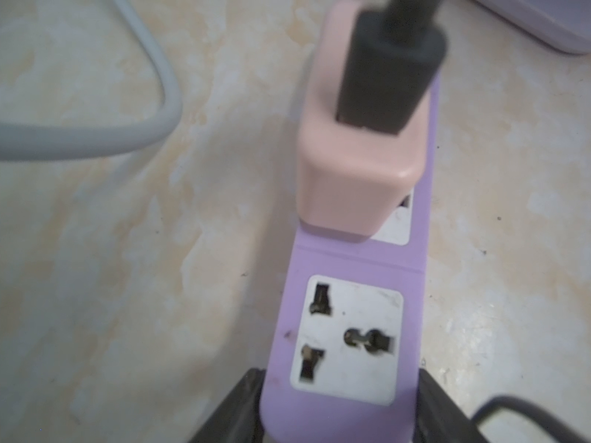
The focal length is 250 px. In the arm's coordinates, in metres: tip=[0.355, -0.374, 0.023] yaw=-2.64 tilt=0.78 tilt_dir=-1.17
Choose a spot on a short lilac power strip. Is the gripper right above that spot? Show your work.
Short lilac power strip: pixel (301, 416)
Spot straight below the gripper: (324, 366)
Error right in the picture ≈ -0.008 m
Error up in the picture ≈ -0.007 m
Picture right, in the arm's axes = (cos(yaw), sin(yaw)) = (cos(-2.64), sin(-2.64)) = (-0.877, -0.481)
Picture up, in the arm's axes = (-sin(yaw), cos(yaw)) = (0.481, -0.877)
Move = error right · picture right + error up · picture up = -0.008 · (-0.877, -0.481) + (-0.007) · (0.481, -0.877) = (0.004, 0.010) m
Goal = tip + move = (0.355, -0.374) + (0.004, 0.010) = (0.359, -0.364) m
Distance to move = √(0.004² + 0.010²) = 0.011 m
Lined up (within 0.02 m)? 0.011 < 0.02, so yes
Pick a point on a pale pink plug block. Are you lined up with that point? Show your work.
Pale pink plug block: pixel (361, 168)
Spot straight below the gripper: (324, 366)
Error right in the picture ≈ 0.004 m
Error up in the picture ≈ 0.048 m
Picture right, in the arm's axes = (cos(yaw), sin(yaw)) = (cos(-2.64), sin(-2.64)) = (-0.877, -0.481)
Picture up, in the arm's axes = (-sin(yaw), cos(yaw)) = (0.481, -0.877)
Move = error right · picture right + error up · picture up = 0.004 · (-0.877, -0.481) + 0.048 · (0.481, -0.877) = (0.020, -0.044) m
Goal = tip + move = (0.355, -0.374) + (0.020, -0.044) = (0.375, -0.418) m
Distance to move = √(0.020² + (-0.044)²) = 0.048 m
Lined up (within 0.02 m)? 0.048 ≥ 0.02, so no
